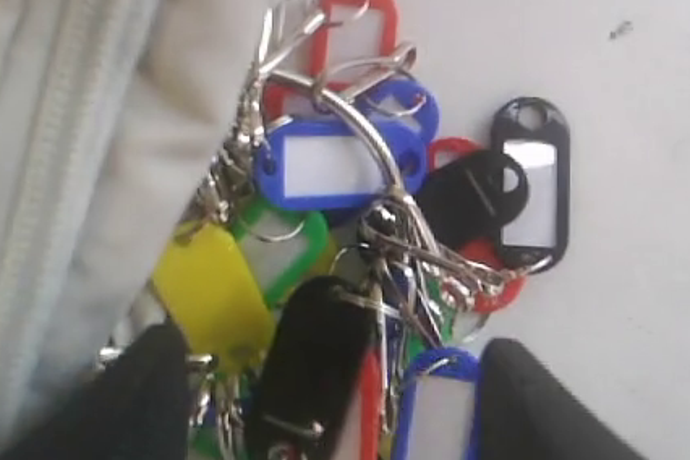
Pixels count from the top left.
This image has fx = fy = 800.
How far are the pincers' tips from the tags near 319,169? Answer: The tags near 319,169 is 0.084 m away.
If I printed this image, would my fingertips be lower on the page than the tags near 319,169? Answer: Yes.
